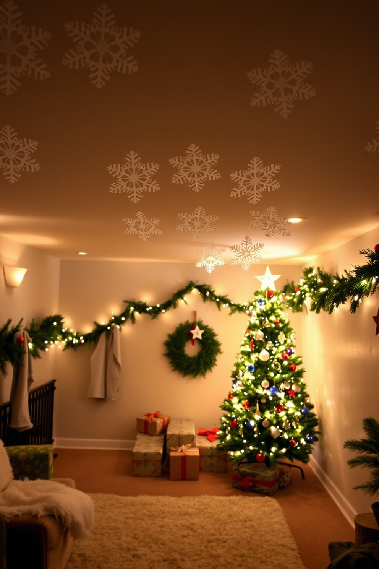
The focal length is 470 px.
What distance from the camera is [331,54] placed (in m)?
1.16

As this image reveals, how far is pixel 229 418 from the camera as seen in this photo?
208 inches

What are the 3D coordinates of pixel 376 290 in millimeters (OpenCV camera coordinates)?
(1399, 44, 3537)

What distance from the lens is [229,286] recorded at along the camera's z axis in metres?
6.48

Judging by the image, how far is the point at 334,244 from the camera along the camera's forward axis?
442 centimetres

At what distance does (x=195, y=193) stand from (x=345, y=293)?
3.54 feet

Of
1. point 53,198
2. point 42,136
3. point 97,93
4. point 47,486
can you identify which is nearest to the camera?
point 97,93

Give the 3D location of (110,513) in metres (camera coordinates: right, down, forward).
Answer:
(-0.69, 2.01, 4.15)

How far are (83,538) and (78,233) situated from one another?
92.0 inches

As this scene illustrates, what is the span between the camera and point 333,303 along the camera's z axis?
2.97 m

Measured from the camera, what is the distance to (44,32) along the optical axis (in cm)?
108

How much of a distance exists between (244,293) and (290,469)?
7.54 feet

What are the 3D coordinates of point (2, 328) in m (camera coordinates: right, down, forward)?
(-1.72, 0.40, 4.36)

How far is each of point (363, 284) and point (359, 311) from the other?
53.4 inches

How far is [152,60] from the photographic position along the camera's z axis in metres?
1.20

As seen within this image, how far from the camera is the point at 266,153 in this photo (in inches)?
75.2

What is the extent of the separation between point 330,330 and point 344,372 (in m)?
0.61

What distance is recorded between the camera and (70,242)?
469cm

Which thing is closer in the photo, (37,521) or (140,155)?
(140,155)

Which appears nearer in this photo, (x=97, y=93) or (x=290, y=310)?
(x=97, y=93)

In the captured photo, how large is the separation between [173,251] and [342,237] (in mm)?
1911

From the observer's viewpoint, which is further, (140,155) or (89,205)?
(89,205)

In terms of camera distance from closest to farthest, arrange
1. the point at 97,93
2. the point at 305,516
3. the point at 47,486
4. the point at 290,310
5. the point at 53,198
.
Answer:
the point at 97,93
the point at 53,198
the point at 47,486
the point at 305,516
the point at 290,310
